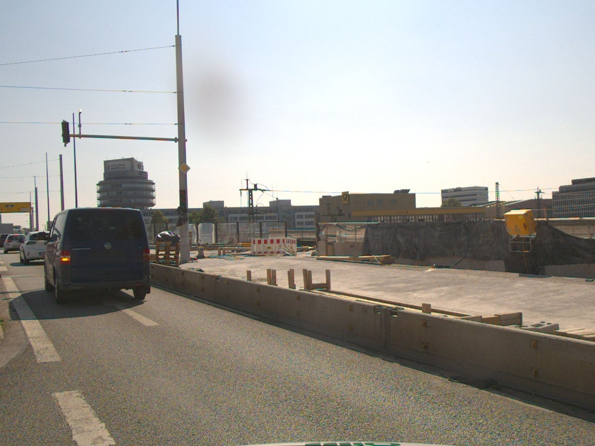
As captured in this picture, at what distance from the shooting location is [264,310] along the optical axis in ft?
34.5

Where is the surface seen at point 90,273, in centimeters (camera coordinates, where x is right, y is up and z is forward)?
(-402, -94, 1186)

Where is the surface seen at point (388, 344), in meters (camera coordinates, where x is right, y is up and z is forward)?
(1.11, -1.42, 7.28)

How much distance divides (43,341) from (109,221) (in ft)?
12.5

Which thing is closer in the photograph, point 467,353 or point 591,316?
point 467,353

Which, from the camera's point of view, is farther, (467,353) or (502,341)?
(467,353)

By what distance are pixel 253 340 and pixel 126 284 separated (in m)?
4.70

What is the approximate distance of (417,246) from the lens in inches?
846

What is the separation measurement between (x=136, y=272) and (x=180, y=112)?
54.8ft

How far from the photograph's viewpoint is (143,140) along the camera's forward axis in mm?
26941

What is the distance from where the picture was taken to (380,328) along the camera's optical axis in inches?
295

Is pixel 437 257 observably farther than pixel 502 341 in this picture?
Yes

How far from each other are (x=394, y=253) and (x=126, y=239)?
1273 centimetres

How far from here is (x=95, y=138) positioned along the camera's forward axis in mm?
26004

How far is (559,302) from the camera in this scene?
37.0 ft

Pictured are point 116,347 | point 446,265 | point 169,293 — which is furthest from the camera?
point 446,265

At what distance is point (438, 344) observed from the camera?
256 inches

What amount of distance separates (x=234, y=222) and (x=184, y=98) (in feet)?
63.2

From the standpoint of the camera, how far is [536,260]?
16.9 metres

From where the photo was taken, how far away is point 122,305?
41.3ft

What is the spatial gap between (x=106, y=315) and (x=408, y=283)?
7.65m

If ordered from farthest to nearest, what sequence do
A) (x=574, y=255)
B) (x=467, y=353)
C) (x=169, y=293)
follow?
(x=574, y=255) → (x=169, y=293) → (x=467, y=353)

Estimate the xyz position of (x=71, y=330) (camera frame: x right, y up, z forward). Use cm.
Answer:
(-351, -160, 950)
